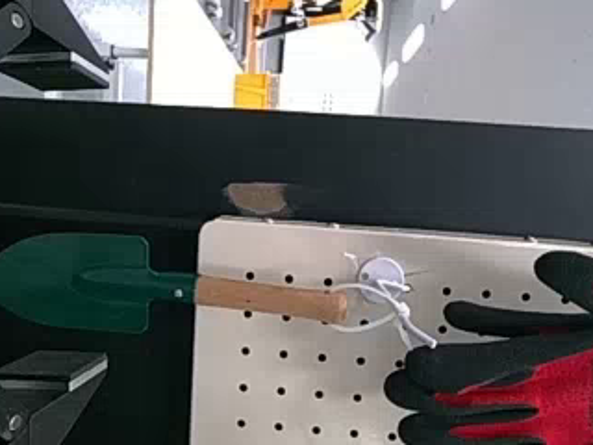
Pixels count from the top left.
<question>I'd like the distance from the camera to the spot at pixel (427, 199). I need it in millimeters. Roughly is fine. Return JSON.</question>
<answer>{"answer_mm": 335}</answer>
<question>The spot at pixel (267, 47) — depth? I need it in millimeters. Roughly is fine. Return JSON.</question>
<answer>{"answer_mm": 4334}</answer>
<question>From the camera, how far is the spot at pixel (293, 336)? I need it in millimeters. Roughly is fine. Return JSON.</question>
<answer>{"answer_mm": 301}</answer>
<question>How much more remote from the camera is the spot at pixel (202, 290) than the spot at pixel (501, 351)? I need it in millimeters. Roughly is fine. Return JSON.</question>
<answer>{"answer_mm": 56}</answer>
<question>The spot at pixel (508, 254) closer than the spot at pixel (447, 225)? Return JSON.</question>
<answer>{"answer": true}</answer>
